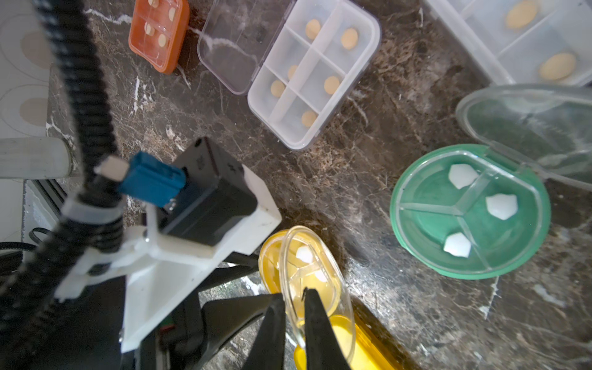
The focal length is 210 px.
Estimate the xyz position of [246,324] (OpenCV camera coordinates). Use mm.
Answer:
(-32, 87, 137)

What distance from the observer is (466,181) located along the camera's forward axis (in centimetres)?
12.6

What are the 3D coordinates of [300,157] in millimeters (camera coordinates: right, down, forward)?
(5, -21, 175)

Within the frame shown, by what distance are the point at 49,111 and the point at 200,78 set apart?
362mm

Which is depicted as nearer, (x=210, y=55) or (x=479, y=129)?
(x=479, y=129)

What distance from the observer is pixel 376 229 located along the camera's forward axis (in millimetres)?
158

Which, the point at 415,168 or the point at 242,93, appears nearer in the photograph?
the point at 415,168

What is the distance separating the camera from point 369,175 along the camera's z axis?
0.155 meters

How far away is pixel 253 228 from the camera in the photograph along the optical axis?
9.6 centimetres

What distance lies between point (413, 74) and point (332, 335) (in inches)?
5.79

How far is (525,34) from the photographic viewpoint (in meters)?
0.099

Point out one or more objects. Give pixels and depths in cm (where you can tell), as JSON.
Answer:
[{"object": "white pillbox", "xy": [313, 74], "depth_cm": 15.8}, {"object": "green pillbox", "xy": [464, 211], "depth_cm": 13.1}, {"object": "clear lid", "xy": [333, 279]}]

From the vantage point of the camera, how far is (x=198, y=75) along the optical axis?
21.0 centimetres

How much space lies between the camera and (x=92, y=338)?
0.311 ft

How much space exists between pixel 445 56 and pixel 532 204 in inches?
3.62

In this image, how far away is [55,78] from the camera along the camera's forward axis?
334 millimetres

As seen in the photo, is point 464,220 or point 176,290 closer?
point 176,290

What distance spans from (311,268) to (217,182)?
12.1 centimetres
